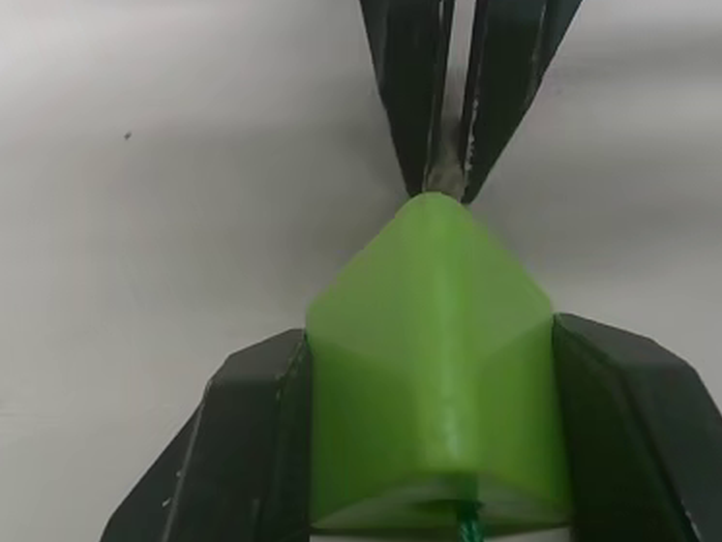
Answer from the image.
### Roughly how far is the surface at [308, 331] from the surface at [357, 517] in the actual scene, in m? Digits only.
0.025

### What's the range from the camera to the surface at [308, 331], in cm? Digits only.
9.7

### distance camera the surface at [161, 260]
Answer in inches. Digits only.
4.5

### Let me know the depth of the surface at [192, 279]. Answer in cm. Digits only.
11.1

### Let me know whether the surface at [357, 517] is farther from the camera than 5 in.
no

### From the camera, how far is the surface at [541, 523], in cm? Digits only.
8.6

